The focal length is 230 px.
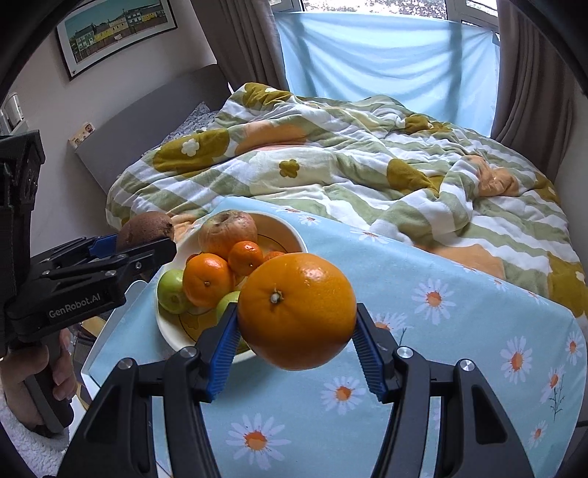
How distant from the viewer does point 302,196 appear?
618 mm

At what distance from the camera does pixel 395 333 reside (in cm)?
20.6

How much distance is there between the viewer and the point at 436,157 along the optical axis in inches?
25.02

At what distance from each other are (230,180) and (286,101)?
1.450ft

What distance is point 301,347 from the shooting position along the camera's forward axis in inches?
3.36

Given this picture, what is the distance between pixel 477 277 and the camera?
0.215 meters

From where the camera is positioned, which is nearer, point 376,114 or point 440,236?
point 440,236

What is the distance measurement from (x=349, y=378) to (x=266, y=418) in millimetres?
92

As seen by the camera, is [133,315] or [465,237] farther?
[465,237]

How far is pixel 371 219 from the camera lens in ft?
1.720

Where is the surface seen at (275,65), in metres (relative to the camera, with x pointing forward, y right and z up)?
(1.026, -0.117, 1.131)

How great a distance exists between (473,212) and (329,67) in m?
1.203

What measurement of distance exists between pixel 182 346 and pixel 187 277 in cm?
7.7

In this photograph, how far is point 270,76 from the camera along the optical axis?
1101mm

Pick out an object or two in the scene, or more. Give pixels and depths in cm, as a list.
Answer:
- large orange (297, 311): 8.6 cm
- rumpled floral duvet (330, 165): 63.6 cm
- apple (228, 231): 23.9 cm
- blue daisy cloth (459, 331): 18.6 cm

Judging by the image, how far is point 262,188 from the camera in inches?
26.68

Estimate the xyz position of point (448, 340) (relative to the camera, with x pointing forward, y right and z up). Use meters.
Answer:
(0.185, 0.163, -0.094)

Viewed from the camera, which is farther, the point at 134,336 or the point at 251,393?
the point at 134,336
